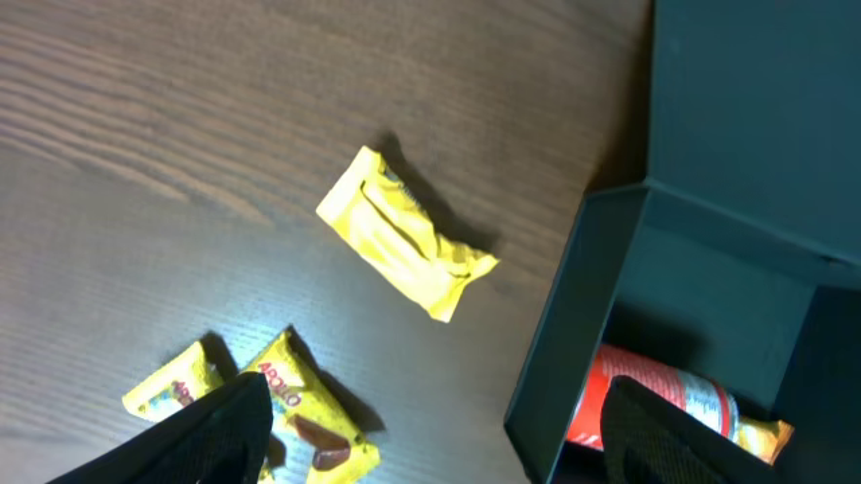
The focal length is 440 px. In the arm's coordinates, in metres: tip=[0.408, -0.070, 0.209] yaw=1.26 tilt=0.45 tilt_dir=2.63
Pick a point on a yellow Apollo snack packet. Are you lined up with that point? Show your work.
Yellow Apollo snack packet: at (428, 264)
Going straight down, the gripper lands at: (403, 290)
Gap right in the picture ≈ 0.015 m
Gap up in the picture ≈ 0.018 m
Picture right, in the arm's axes = (cos(yaw), sin(yaw)) = (cos(1.26), sin(1.26)) = (0.306, 0.952)
Picture up, in the arm's axes = (-sin(yaw), cos(yaw)) = (-0.952, 0.306)
Move = gap right × picture right + gap up × picture up = 0.015 × (0.306, 0.952) + 0.018 × (-0.952, 0.306) = (-0.013, 0.020) m
Target = tip + move = (0.408, -0.070) + (-0.013, 0.020) = (0.395, -0.050) m
Distance to move = √((-0.013)² + 0.020²) = 0.024 m
Lined up (within 0.02 m)? 0.024 ≥ 0.02, so no
